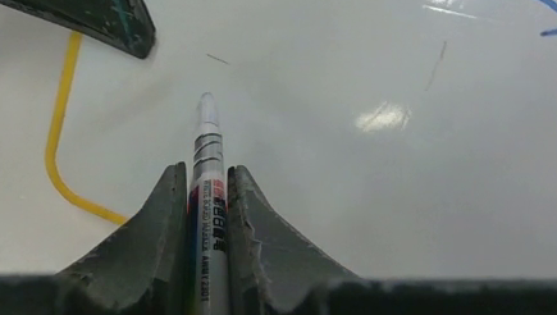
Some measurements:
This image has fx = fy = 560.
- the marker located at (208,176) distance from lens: 13.7 cm
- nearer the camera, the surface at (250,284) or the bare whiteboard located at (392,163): the surface at (250,284)
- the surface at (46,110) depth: 33.6 cm
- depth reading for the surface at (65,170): 28.2 cm
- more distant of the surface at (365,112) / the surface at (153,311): the surface at (365,112)
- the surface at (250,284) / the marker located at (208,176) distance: 6.2 cm
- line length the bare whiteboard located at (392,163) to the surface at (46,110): 21.5 cm
